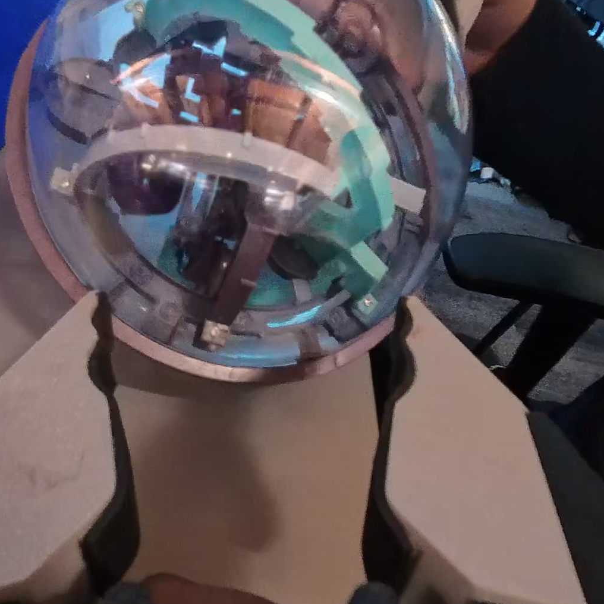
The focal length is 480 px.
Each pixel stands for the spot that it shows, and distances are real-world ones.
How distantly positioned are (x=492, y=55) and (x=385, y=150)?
0.245 metres

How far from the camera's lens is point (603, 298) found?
0.485 meters

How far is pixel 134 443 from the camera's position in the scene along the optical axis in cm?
17.8

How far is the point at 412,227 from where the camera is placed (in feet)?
0.472

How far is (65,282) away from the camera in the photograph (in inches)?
5.33

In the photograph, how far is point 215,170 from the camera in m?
0.116

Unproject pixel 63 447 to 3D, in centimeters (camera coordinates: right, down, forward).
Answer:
(-4.0, 2.5, 7.5)

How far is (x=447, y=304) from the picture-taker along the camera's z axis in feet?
5.212

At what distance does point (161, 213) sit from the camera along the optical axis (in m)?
0.122

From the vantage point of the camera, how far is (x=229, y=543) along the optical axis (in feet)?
0.535

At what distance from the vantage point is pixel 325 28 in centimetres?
13.1

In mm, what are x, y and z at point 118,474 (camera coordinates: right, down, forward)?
(-29, 27, 71)

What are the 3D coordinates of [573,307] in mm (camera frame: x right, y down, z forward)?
(250, 8, 478)
